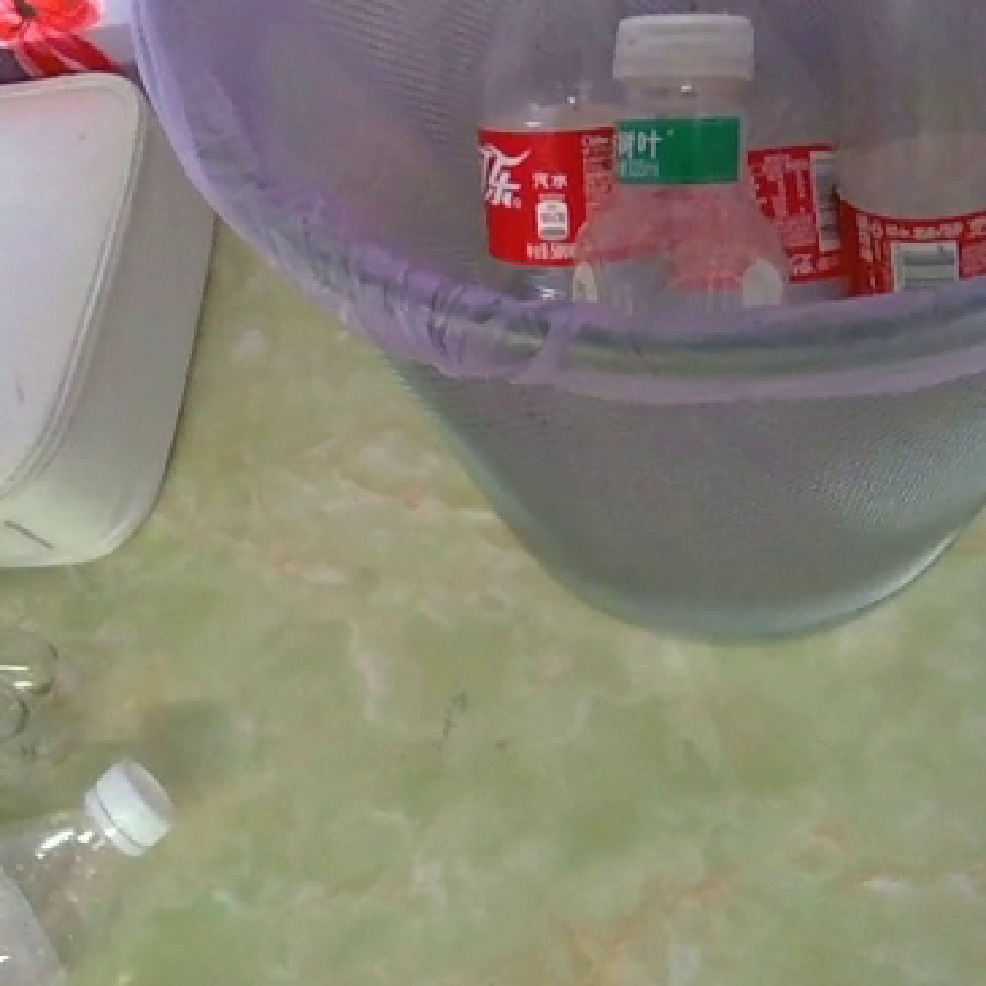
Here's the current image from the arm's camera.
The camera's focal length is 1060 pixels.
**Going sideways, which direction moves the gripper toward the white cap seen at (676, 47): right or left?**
right

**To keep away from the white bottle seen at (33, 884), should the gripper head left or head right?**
right

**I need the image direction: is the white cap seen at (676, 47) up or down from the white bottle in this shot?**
up

